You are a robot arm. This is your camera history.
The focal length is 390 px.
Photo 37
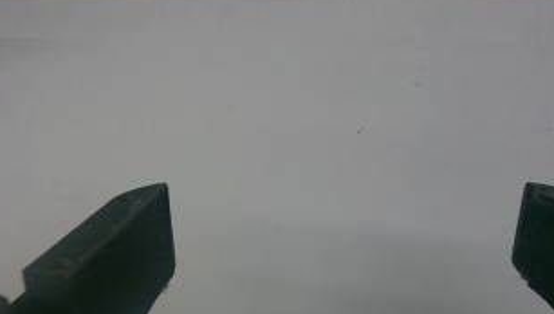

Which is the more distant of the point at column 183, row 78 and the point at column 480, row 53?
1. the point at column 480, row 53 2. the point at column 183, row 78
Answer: 2
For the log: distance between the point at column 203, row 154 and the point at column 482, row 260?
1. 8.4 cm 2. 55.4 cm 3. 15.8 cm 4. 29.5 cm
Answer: 3
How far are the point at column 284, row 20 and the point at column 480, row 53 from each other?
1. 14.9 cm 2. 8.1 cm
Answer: 1
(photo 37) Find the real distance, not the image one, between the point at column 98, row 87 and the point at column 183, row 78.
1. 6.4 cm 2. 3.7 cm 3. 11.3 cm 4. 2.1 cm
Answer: 1
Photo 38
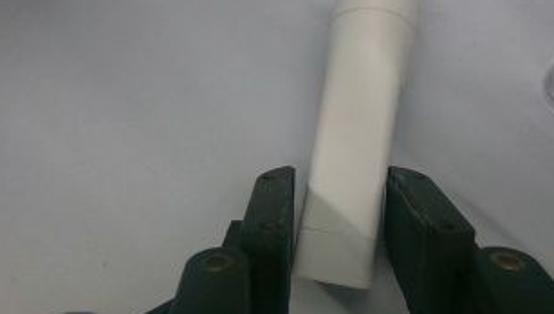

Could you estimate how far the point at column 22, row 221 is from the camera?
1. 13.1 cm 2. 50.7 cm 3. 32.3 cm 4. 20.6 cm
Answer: 1
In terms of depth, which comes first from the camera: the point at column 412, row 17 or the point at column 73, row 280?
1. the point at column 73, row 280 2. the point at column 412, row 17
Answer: 2
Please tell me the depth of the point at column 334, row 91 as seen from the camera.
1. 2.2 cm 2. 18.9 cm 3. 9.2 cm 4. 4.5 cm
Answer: 3
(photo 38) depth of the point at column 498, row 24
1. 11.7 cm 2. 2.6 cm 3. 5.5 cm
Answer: 1
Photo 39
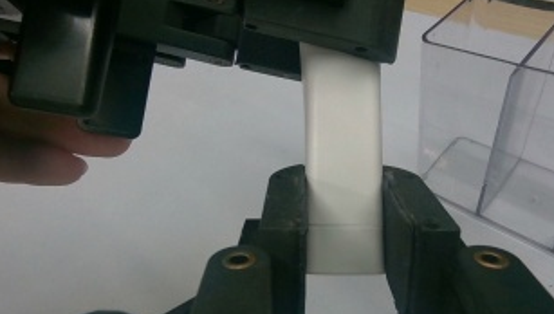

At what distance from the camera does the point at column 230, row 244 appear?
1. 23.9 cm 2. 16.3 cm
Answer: 1
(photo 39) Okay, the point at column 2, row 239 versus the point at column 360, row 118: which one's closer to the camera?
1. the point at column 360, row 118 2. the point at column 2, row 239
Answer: 1
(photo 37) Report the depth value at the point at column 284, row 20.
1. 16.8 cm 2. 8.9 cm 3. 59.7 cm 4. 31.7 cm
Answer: 4
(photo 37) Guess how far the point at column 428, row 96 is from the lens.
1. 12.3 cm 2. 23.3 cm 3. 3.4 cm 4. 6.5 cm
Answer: 2
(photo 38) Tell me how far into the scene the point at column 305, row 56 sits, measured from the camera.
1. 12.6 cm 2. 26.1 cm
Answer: 1
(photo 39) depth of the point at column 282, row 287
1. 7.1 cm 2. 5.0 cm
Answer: 1
